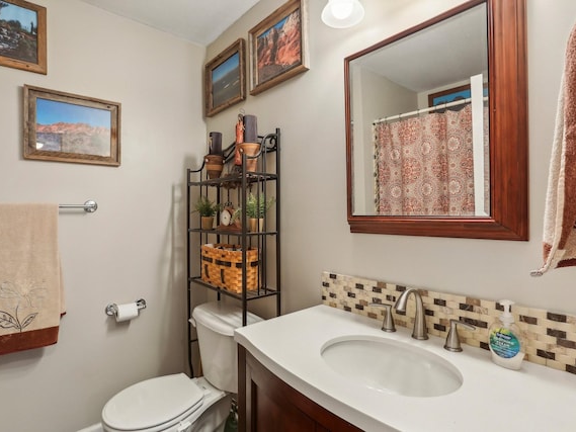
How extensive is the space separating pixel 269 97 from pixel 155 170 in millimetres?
829

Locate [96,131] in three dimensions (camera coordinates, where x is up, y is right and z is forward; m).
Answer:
(0.46, -1.04, 1.67)

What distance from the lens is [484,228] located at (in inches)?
33.8

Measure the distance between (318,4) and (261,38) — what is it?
0.38 metres

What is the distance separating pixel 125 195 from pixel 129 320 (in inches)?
28.0

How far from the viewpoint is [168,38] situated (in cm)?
193

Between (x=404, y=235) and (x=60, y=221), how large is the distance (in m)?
1.63

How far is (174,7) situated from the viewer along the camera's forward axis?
171 centimetres

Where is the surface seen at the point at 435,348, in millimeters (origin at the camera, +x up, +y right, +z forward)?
(-379, 422, 891)

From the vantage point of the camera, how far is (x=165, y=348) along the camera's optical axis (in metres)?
1.90

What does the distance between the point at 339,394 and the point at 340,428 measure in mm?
63

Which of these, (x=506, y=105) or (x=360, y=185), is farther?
(x=360, y=185)

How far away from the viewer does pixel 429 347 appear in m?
0.90

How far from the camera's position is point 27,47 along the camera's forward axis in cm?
149

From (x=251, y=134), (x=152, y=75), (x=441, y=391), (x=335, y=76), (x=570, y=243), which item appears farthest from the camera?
(x=152, y=75)

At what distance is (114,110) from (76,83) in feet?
0.68

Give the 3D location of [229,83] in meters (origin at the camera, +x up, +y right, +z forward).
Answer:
(0.80, -0.35, 1.87)

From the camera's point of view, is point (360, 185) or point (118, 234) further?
point (118, 234)

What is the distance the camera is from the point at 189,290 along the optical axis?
190cm

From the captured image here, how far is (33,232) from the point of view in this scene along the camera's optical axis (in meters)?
1.43

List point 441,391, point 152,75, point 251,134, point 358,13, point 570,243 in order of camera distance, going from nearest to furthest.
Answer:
1. point 570,243
2. point 441,391
3. point 358,13
4. point 251,134
5. point 152,75

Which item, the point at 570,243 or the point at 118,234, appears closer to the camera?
the point at 570,243

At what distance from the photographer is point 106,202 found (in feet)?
5.57
